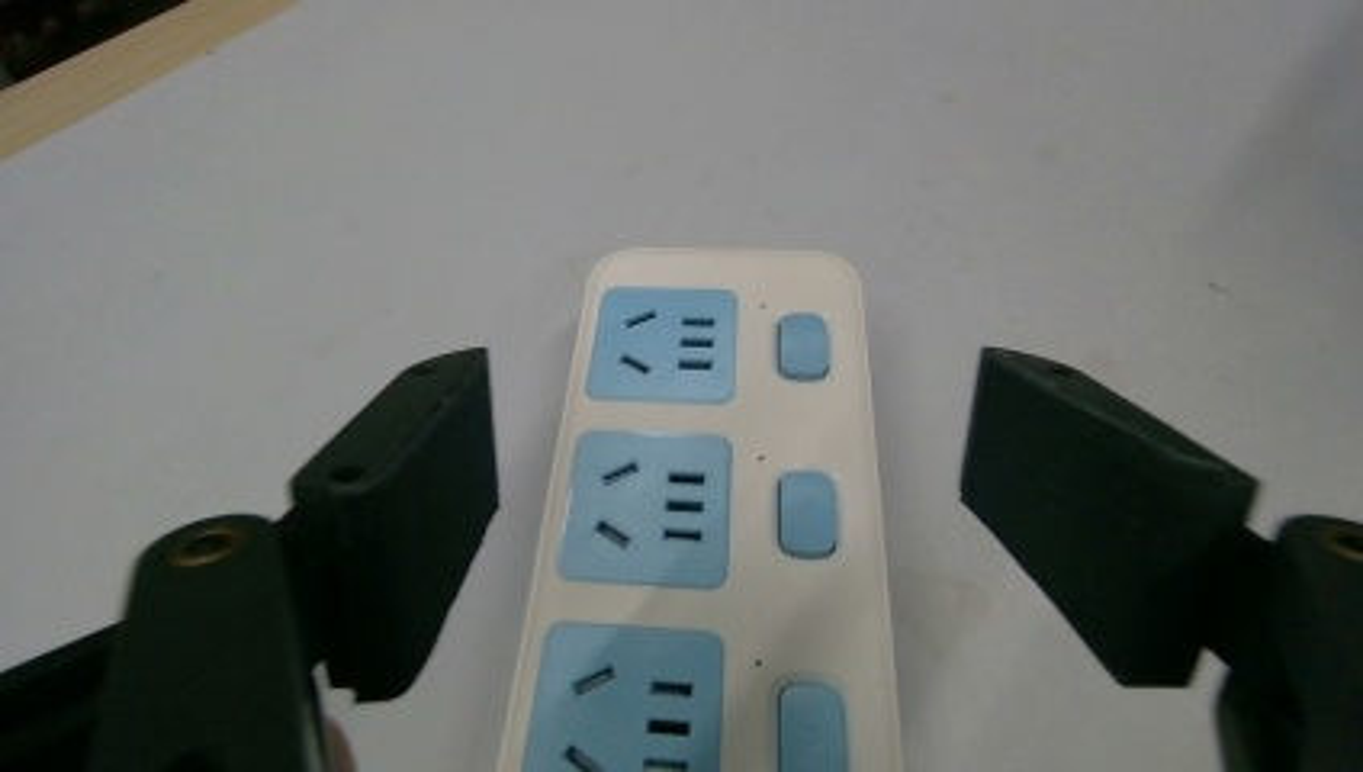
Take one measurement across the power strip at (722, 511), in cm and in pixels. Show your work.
Actual span ≈ 6.8 cm
Edges: (548, 511), (879, 511)
Span in pixels = 879 - 548 = 331 px
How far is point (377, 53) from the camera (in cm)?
29.0
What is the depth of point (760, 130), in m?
0.25
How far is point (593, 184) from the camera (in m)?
0.24
